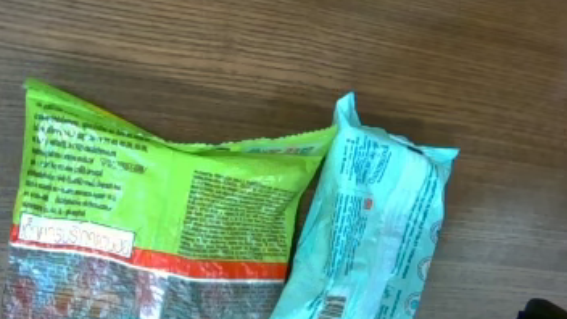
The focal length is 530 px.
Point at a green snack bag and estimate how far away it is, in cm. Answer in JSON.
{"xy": [152, 224], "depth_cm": 22.9}
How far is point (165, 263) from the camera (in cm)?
23.1
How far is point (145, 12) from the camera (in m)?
0.253
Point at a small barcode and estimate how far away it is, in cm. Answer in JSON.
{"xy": [335, 303], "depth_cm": 24.6}
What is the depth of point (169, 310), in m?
0.234
